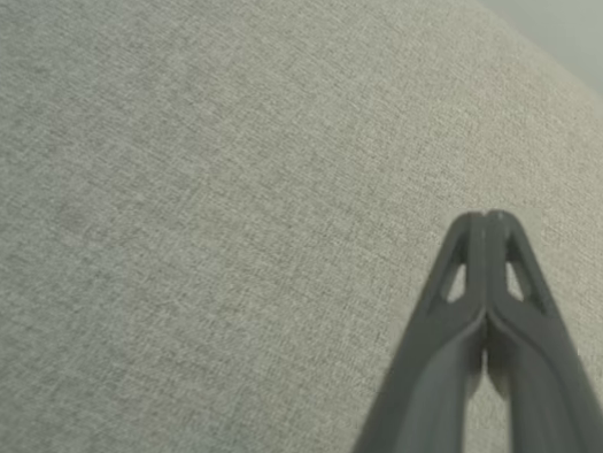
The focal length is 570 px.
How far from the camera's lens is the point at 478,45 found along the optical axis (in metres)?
0.34

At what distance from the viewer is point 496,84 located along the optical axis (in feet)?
1.03

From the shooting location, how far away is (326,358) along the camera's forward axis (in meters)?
0.18

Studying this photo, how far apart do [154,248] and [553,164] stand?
0.696ft

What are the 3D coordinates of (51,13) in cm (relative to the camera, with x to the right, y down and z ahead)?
(-8.3, -7.3, 21.5)

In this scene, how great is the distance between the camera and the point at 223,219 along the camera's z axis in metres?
0.19

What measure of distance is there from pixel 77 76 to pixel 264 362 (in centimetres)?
11.1

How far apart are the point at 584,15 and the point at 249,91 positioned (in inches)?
23.14

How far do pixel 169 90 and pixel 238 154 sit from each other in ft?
0.11

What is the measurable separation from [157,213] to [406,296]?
3.38 inches

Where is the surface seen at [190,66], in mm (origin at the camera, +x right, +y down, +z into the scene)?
(-40, -60, 224)

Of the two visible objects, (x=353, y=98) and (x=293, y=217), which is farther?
(x=353, y=98)

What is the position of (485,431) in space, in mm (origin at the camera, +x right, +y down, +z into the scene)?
(61, 70, 184)

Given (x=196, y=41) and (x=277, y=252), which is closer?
(x=277, y=252)

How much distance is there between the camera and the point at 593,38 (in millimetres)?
647

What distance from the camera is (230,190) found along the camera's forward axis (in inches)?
7.90

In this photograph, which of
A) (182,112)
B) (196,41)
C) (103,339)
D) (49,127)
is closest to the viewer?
(103,339)

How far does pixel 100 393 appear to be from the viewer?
158 millimetres

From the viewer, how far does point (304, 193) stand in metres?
0.21

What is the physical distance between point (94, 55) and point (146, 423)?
0.405 feet

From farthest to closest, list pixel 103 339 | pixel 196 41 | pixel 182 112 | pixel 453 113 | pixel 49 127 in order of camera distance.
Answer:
pixel 453 113
pixel 196 41
pixel 182 112
pixel 49 127
pixel 103 339

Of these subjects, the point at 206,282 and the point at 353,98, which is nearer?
the point at 206,282

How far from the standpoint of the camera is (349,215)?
213mm
